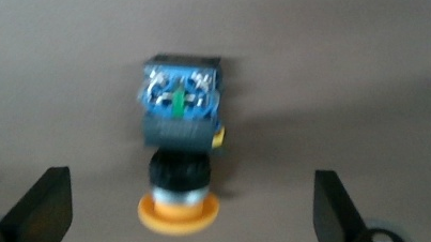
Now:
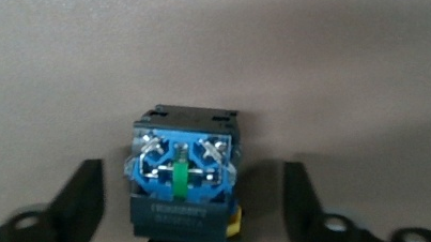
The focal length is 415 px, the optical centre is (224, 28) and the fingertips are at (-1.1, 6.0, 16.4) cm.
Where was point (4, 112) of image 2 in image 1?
[37, 62]
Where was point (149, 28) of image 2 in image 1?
out of view
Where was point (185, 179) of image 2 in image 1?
[182, 104]
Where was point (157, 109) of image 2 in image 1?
[160, 56]
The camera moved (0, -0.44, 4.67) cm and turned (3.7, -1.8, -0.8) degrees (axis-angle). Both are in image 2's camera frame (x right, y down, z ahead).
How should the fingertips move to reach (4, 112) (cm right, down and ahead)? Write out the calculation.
Same point in image 1: (37, 62)
Lens distortion: small
Without the rotation = (37, 62) rotated by (-3.7, 1.8, 0.8) degrees = (51, 86)
Disparity in x = 51 − 4 = 47 px
Pixels from centre = 51 − 224 = -173 px
Depth = (focal length × move right − pixels from centre × move ahead) ÷ disparity = (415 × 0 − (-173) × 4.67) ÷ 47 = (0 − (-807.91)) ÷ 47 = 807.91 ÷ 47 = 17.2 cm
Right of the camera = (x − centre x) × depth ÷ focal length = (4 − 224) × 17.2 ÷ 415 = -9.1 cm
Down from the camera = (y − centre y) × depth ÷ focal length = (112 − 28) × 17.2 ÷ 415 = 3.5 cm
From the fingertips = (right, down, depth) − fingertips = (-9.1, 3.5, 17.2) − (-1.1, 6.0, 16.4) = (-8.0, -2.5, 0.8) cm
Would the fingertips close on that exact spot? no
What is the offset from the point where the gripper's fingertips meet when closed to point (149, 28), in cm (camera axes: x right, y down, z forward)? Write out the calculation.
Same point in image 1: out of view, so can't triangulate
Depth ≈ 15.9 cm
Right of the camera = (x − centre x) × depth ÷ focal length = (149 − 224) × 15.9 ÷ 415 = -2.9 cm
Down from the camera = (y − centre y) × depth ÷ focal length = (28 − 28) × 15.9 ÷ 415 = 0.0 cm
From the fingertips = (right, down, depth) − fingertips = (-2.9, 0.0, 15.9) − (-1.1, 6.0, 16.4) = (-1.8, -6.0, -0.5) cm
Would the fingertips close on that exact spot? no
